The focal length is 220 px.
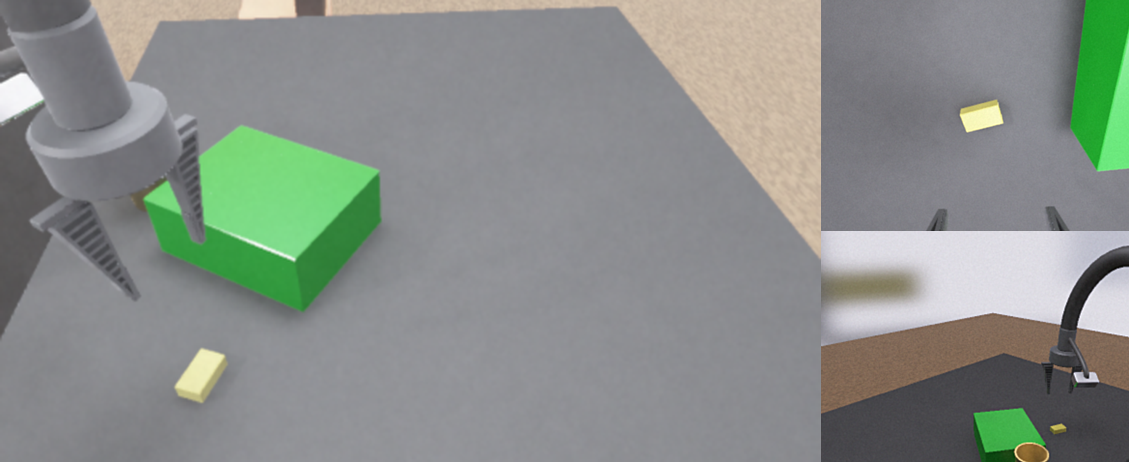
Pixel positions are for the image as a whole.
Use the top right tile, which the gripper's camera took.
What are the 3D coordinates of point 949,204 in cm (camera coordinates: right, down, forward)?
(-3.7, 13.4, 34.3)

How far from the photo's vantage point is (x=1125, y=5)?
139 millimetres

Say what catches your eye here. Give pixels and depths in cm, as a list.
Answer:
- block (981,116): 24.3 cm

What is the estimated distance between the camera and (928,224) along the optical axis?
37.0cm

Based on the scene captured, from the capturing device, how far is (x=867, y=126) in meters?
0.271

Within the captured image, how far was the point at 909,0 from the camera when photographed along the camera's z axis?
0.199 m

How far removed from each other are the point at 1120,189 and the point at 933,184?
0.281m

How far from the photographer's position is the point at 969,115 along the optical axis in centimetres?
24.3

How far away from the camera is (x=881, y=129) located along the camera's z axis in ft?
0.896

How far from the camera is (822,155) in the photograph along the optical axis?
29.5cm

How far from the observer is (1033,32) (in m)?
0.210

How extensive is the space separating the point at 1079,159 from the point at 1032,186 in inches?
3.06

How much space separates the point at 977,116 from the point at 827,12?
167mm

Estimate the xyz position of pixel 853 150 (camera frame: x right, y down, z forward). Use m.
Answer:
(-0.148, 0.043, 0.290)
